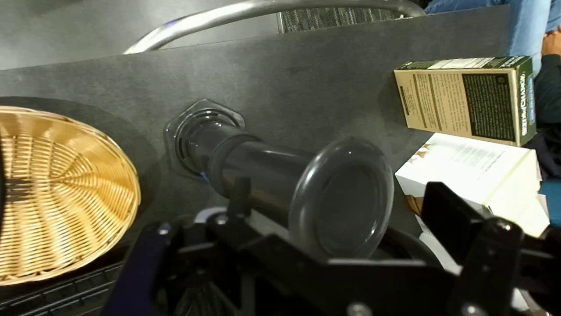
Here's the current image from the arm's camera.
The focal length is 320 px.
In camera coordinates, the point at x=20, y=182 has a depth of 311 millimetres.
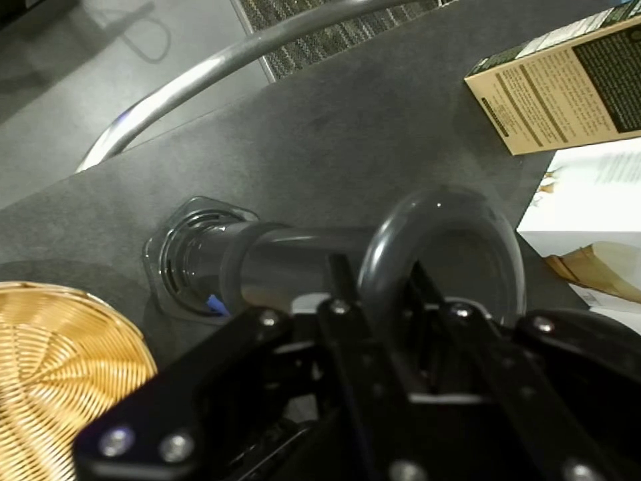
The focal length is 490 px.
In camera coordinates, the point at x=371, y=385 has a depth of 91 millimetres.
